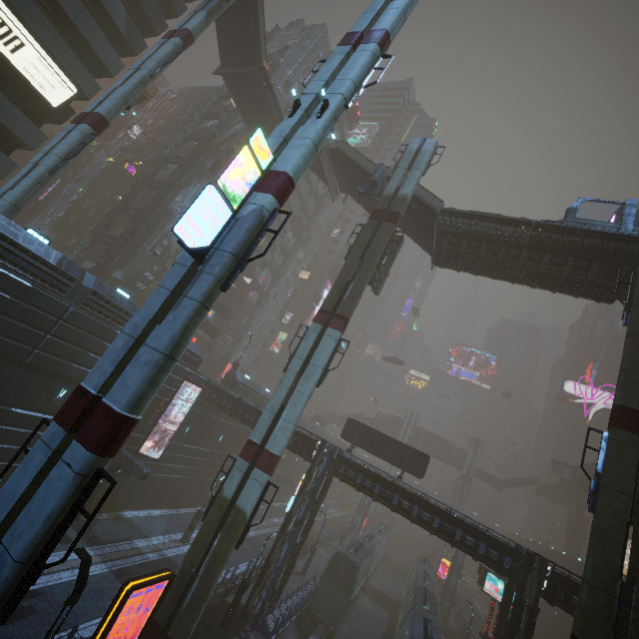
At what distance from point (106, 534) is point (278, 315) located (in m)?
41.4

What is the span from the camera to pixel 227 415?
110ft

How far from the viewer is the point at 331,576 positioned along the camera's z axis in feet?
86.8

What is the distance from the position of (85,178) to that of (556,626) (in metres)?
83.8

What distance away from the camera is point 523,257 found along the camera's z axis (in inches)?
843

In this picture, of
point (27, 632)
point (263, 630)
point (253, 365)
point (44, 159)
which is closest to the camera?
point (27, 632)

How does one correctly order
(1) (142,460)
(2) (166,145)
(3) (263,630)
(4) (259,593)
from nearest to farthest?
(3) (263,630) → (4) (259,593) → (1) (142,460) → (2) (166,145)

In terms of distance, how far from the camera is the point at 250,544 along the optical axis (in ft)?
105

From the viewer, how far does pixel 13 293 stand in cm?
1568

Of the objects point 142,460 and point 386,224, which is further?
point 142,460

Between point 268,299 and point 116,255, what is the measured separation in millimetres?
26334

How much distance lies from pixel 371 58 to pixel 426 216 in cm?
1282

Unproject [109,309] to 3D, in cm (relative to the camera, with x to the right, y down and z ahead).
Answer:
(-1355, -68, 2059)

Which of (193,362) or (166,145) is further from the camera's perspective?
(166,145)

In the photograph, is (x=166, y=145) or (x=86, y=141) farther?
(x=166, y=145)

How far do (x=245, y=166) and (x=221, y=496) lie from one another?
53.3 ft

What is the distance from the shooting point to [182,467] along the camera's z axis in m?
30.0

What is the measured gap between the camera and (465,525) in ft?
63.7

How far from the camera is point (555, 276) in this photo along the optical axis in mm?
21031

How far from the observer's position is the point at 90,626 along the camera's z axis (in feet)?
48.3

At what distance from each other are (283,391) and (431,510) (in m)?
12.3

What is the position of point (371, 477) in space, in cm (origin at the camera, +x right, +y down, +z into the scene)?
(364, 1097, 2216)

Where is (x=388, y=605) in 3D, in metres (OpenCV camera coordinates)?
(8.40, 34.64, 38.69)
